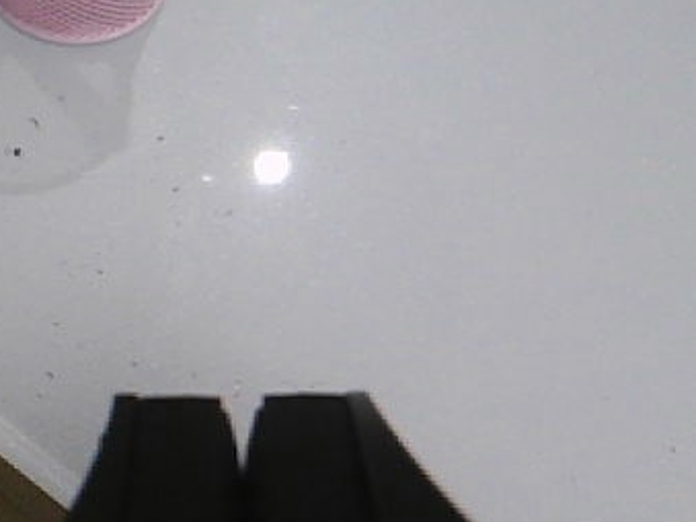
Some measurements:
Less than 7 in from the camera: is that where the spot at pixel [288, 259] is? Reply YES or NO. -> NO
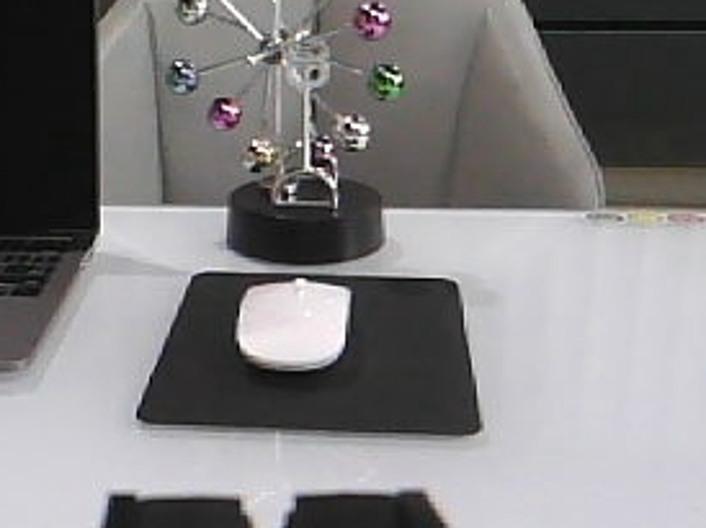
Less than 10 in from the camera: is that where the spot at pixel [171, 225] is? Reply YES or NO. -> NO
